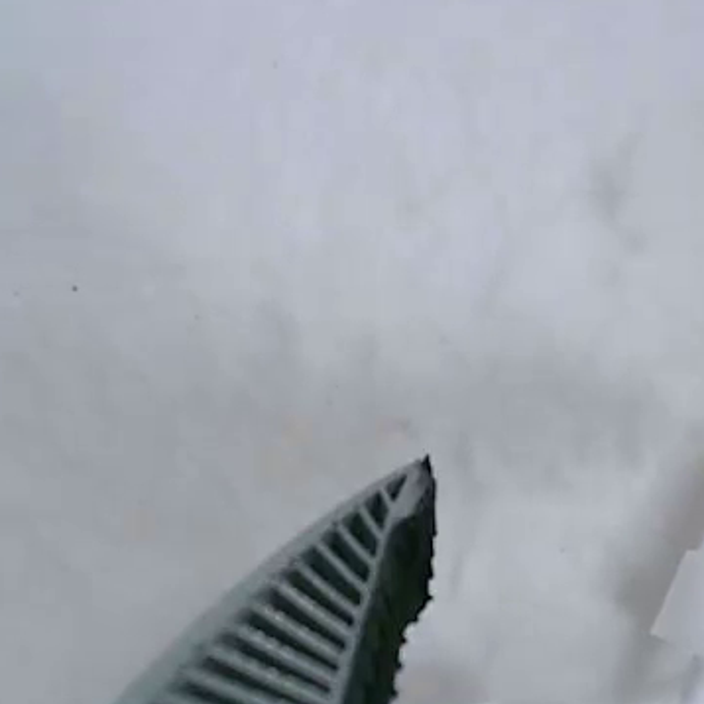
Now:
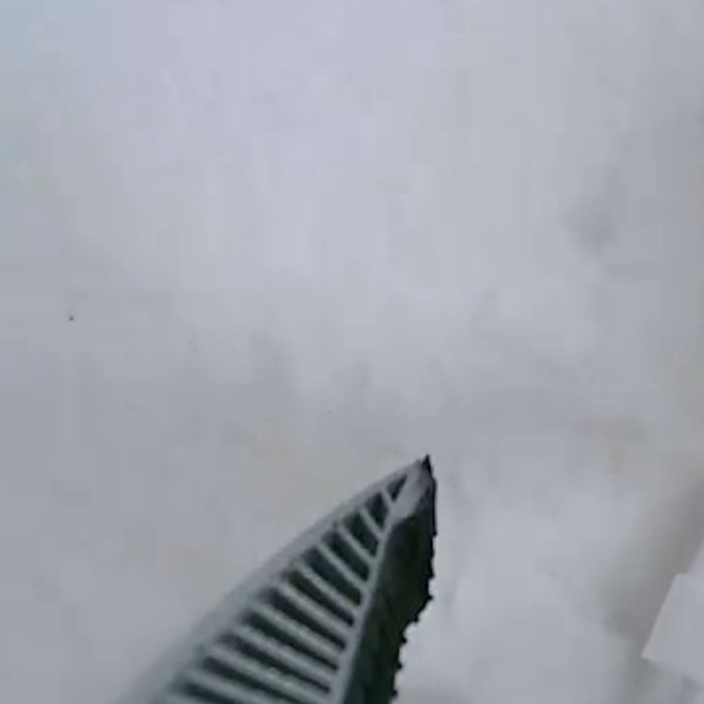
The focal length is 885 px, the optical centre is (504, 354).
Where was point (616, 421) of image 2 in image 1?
[626, 397]
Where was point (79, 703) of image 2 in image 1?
[87, 676]
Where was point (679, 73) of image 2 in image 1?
[692, 42]
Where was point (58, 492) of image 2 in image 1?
[64, 466]
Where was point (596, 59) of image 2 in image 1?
[608, 28]
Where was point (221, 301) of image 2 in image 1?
[226, 275]
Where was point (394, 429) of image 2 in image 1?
[402, 404]
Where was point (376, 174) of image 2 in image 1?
[383, 145]
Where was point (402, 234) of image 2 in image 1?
[409, 207]
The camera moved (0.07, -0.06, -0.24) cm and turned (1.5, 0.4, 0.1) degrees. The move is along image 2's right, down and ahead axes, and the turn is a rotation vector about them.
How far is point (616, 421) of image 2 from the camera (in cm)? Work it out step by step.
In image 1: (626, 397)
Lens distortion: small
With the camera's turn undone = (626, 397) rotated by (-1.5, -0.4, -0.1) degrees = (620, 420)
Shift in x = 620 - 616 = 4 px, too small to triangulate
Depth ≈ 18.6 cm
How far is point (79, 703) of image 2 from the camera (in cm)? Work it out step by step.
In image 1: (87, 676)
Lens distortion: small
With the camera's turn undone = (87, 676) rotated by (-1.5, -0.4, -0.1) degrees = (76, 704)
Shift in x = 76 - 79 = -3 px, too small to triangulate
Depth ≈ 17.9 cm
